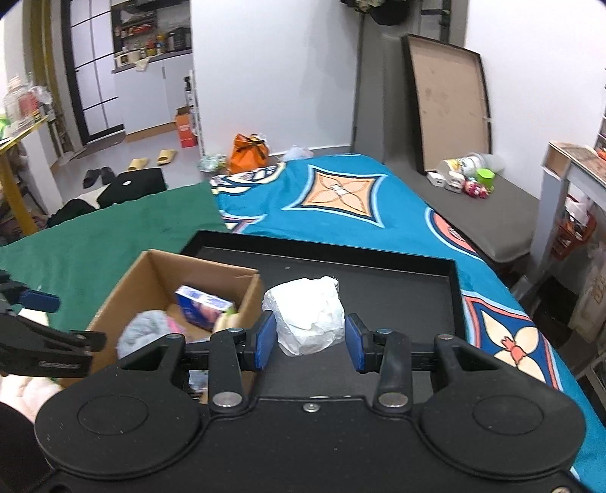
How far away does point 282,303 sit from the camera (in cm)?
13.6

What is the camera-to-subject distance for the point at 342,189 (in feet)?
1.926

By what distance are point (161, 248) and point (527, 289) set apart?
33.77 inches

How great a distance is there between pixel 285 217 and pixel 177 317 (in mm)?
269

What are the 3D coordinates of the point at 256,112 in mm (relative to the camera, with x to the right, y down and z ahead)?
(-306, -761, 1433)

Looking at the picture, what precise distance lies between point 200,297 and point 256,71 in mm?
1413

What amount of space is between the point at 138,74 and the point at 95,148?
0.958 m

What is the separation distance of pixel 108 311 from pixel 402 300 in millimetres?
364

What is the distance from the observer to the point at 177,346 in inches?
3.17

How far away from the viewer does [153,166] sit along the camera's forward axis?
1730mm

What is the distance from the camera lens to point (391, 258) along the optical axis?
1.308 ft

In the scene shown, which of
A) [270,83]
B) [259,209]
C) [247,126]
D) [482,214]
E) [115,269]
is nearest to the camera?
[115,269]

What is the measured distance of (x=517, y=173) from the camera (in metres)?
0.730

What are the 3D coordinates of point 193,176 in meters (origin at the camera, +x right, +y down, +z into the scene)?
(-0.713, -0.436, 1.569)

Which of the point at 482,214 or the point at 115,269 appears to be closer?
the point at 115,269

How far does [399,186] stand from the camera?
0.593 meters

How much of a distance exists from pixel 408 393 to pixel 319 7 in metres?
1.694

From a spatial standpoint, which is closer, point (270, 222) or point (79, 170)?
point (270, 222)

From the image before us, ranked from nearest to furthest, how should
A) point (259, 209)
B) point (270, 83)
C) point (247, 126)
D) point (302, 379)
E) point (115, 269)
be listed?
1. point (302, 379)
2. point (115, 269)
3. point (259, 209)
4. point (270, 83)
5. point (247, 126)

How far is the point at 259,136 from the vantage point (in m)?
1.384

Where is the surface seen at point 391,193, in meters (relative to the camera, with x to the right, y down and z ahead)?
(0.168, -0.117, 0.571)

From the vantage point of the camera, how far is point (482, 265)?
16.08 inches

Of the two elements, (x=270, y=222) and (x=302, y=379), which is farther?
(x=270, y=222)
